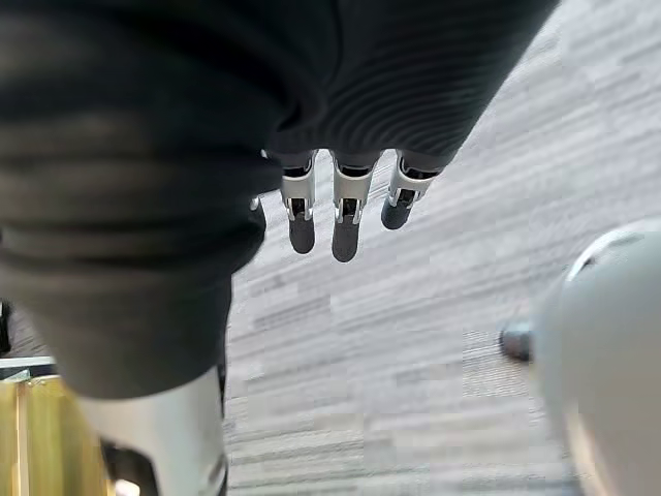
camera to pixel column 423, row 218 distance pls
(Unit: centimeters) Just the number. 58.3
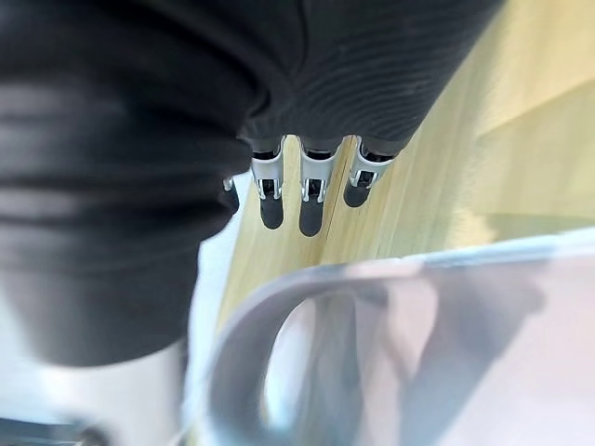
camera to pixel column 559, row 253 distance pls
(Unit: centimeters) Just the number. 11.6
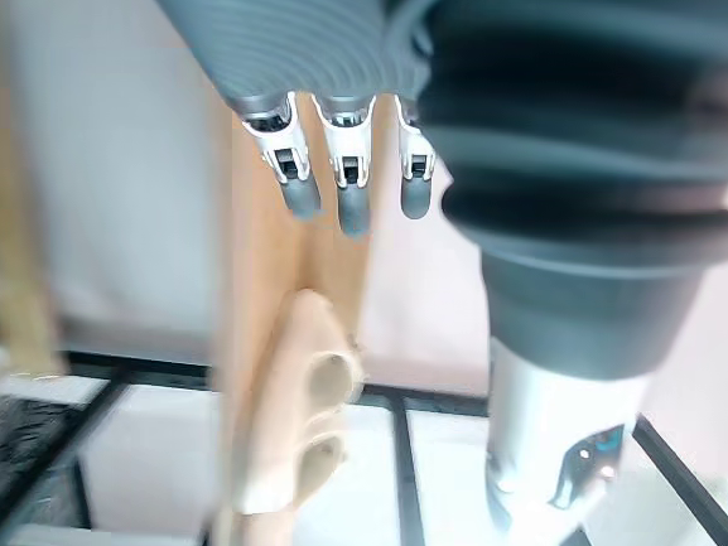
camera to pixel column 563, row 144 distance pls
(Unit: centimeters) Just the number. 4.5
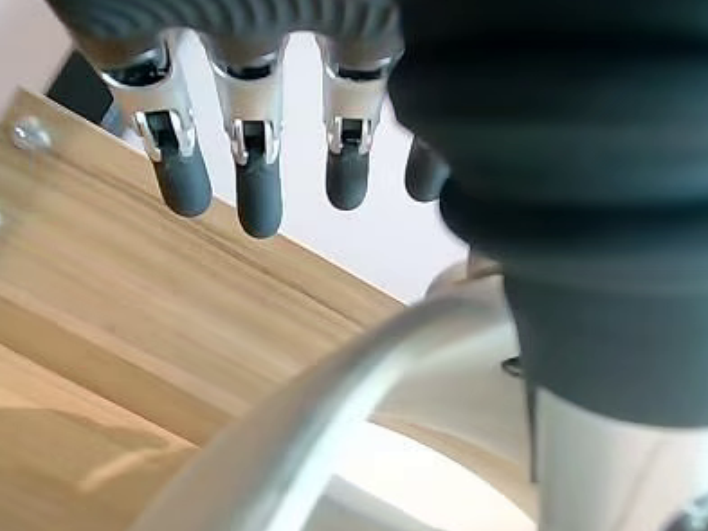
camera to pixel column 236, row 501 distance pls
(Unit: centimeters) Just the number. 6.2
